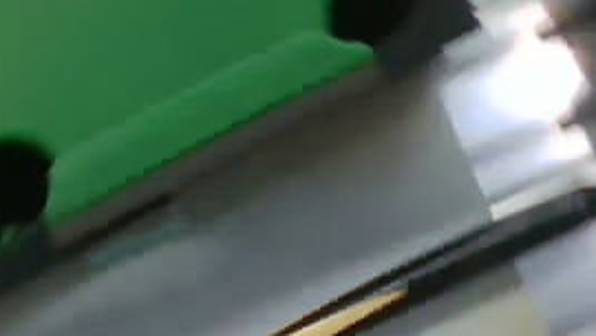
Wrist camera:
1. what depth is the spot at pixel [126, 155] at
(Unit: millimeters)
348 millimetres
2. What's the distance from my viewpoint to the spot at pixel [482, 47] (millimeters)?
418 millimetres
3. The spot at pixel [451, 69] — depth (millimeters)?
419 millimetres
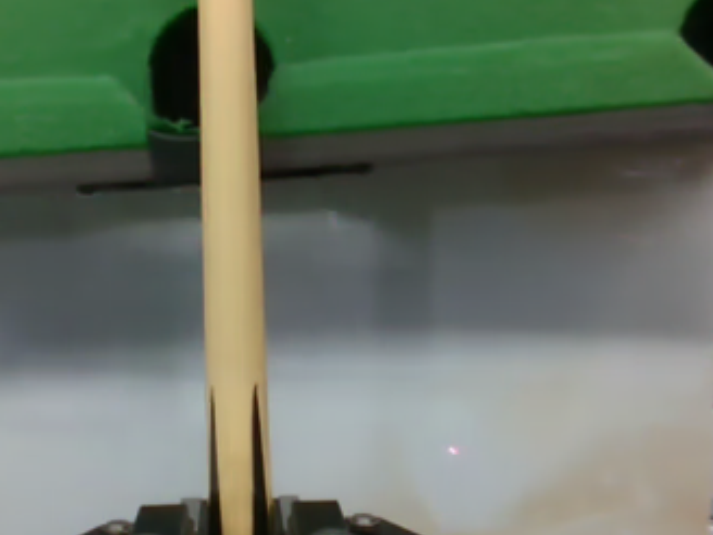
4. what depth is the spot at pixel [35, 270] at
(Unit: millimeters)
321 millimetres
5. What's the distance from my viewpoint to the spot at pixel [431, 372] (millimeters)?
336 millimetres
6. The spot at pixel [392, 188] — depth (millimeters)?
329 millimetres
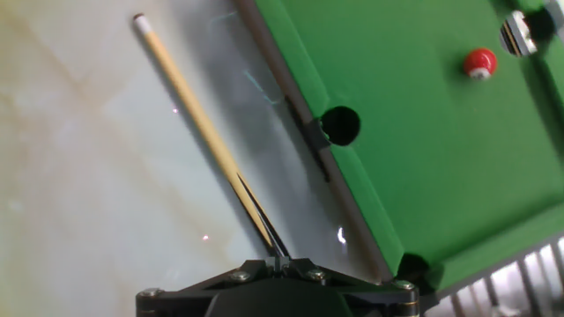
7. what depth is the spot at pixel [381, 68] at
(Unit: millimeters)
341 millimetres
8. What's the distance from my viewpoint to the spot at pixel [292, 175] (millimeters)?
401 millimetres
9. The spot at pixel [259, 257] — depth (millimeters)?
406 millimetres
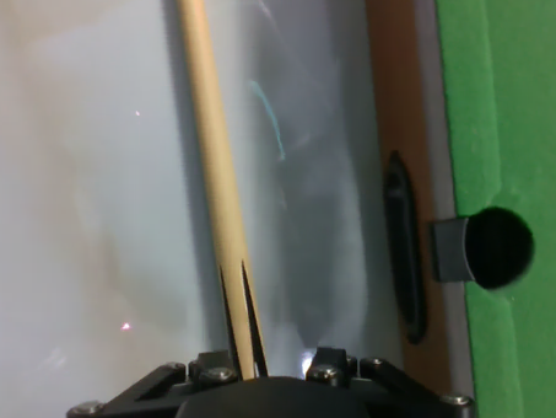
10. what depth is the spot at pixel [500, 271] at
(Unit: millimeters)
233 millimetres
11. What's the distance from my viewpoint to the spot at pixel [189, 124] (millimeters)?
273 millimetres
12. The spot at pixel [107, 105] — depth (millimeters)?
270 millimetres
